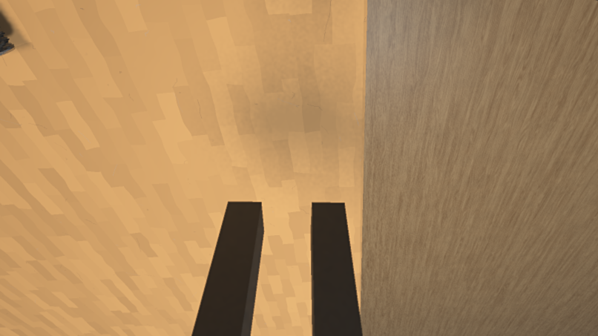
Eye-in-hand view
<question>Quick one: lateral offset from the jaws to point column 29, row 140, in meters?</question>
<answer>Left by 0.189 m</answer>
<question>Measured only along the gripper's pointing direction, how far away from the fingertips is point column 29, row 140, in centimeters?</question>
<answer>About 11.2 cm</answer>
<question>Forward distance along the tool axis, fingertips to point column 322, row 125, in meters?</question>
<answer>About 0.107 m</answer>
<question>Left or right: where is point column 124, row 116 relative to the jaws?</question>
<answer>Left</answer>
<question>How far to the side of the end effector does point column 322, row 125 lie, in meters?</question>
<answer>Right by 0.018 m</answer>
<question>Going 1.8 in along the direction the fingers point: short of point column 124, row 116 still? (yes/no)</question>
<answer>Yes</answer>
